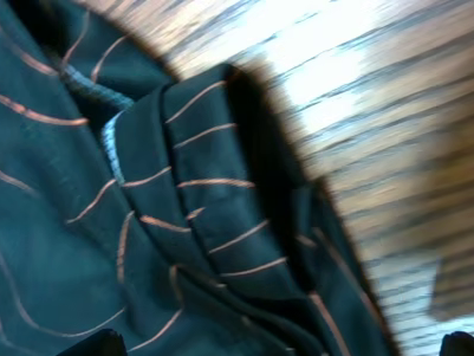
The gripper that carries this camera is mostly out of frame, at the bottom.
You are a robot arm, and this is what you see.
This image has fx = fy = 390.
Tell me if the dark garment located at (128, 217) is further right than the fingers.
No.
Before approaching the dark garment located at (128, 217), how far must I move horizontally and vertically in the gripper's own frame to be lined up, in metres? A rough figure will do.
0.04 to the left, then 0.03 up
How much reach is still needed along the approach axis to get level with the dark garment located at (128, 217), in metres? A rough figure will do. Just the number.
0.01
